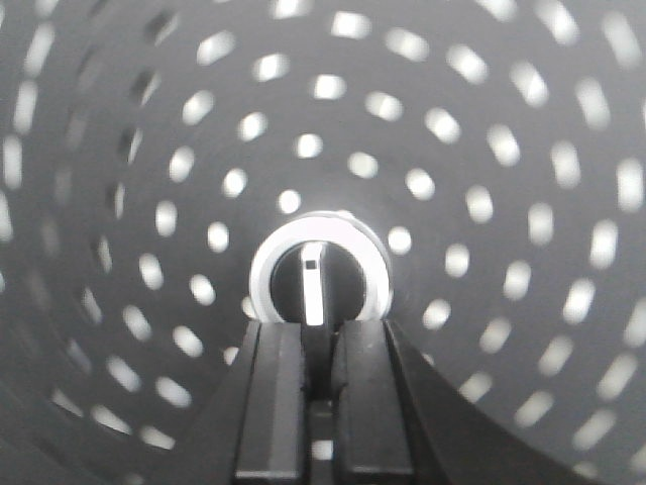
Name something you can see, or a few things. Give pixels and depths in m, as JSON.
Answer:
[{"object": "knob", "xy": [314, 293], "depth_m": 0.121}]

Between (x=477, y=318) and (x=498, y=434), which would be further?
(x=477, y=318)

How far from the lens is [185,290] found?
0.481ft

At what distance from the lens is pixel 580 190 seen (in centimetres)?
12.8

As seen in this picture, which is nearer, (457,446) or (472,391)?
(457,446)

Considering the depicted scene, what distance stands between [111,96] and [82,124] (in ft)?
0.04

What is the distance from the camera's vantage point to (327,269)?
127 millimetres

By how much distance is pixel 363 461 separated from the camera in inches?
2.86

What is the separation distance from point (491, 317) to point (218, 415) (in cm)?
8.8

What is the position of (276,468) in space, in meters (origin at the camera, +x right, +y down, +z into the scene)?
(-0.006, 0.034, 0.070)

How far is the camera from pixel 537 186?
130mm

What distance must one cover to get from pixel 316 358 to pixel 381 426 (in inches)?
1.44

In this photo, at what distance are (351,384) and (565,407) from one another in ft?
0.26

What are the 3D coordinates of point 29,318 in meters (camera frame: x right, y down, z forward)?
(-0.087, 0.028, 0.150)

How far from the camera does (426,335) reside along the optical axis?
0.14 m

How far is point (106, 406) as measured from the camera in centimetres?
15.2

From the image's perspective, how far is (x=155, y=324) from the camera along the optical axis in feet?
0.48
